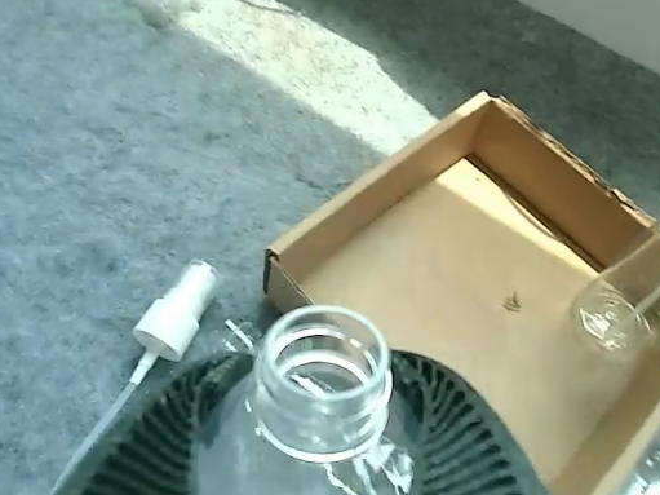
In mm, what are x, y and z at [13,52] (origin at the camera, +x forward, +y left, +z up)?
(327, 175, 108)

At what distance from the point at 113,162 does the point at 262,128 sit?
0.080 m

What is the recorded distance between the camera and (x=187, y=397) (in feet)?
0.336

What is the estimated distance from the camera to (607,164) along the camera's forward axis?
13.55 inches

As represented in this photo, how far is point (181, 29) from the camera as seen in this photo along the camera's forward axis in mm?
352

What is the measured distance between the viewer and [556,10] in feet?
1.312

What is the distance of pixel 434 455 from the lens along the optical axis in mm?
90

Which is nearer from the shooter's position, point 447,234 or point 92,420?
point 92,420

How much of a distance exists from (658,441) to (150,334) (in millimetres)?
230

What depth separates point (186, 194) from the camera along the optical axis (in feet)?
0.973

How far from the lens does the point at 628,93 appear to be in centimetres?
37.7

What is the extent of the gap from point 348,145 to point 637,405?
0.191 metres

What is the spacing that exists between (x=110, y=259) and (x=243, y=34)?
166 mm

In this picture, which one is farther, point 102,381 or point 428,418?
point 102,381

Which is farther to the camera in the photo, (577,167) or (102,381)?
(577,167)

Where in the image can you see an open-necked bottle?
[319,383]

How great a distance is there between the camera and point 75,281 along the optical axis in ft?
0.875

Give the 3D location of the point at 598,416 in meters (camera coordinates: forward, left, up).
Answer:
(0.262, -0.122, -0.077)
